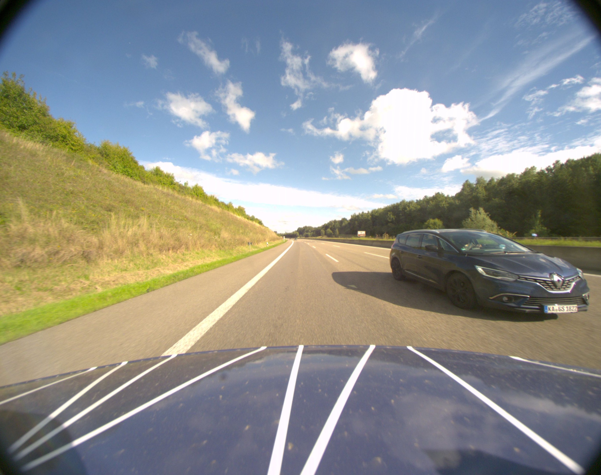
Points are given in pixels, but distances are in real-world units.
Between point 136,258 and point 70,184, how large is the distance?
8.76 m

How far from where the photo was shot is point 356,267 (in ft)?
36.8

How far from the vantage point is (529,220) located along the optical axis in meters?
50.2

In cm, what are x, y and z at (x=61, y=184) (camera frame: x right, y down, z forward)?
(-1507, -344, 1326)

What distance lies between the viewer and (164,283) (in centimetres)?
787

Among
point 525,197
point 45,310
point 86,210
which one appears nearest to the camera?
point 45,310

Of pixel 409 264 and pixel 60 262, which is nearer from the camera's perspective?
pixel 409 264

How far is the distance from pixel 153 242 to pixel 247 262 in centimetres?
566

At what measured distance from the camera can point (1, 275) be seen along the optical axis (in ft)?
19.9

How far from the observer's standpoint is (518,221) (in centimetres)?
5188

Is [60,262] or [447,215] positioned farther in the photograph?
[447,215]

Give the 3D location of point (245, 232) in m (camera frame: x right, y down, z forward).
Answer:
(-11.74, -1.55, 43.85)

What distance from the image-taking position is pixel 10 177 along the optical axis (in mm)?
10726

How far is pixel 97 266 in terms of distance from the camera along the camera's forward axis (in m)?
8.84

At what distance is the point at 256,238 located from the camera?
42.4m

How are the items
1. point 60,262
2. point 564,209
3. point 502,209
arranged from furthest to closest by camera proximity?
point 502,209, point 564,209, point 60,262

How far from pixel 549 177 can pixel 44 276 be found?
8036cm

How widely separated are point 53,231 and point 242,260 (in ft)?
32.4

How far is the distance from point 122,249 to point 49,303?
4766 mm

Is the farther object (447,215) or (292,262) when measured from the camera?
(447,215)

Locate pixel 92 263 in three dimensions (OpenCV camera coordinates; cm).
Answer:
(-858, 95, 865)

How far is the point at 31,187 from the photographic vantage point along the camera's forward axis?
427 inches

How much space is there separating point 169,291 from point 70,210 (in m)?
9.55
